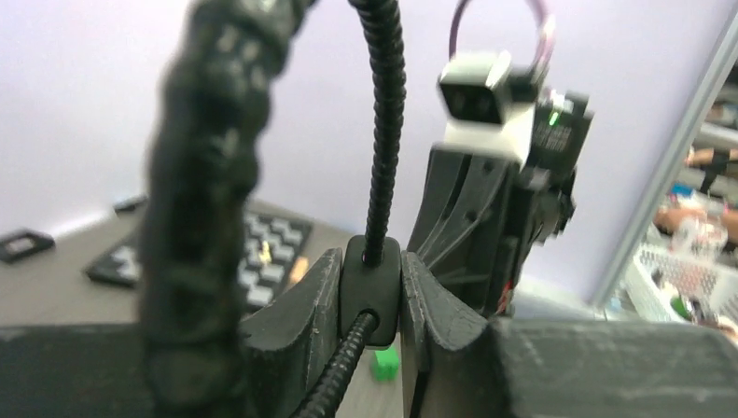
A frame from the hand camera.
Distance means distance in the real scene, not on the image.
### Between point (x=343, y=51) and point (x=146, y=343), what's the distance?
910mm

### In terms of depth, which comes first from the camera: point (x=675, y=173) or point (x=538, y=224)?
point (x=538, y=224)

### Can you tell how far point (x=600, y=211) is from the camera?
791mm

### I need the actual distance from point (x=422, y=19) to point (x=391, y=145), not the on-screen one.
787mm

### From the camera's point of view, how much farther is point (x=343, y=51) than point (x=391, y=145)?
774mm

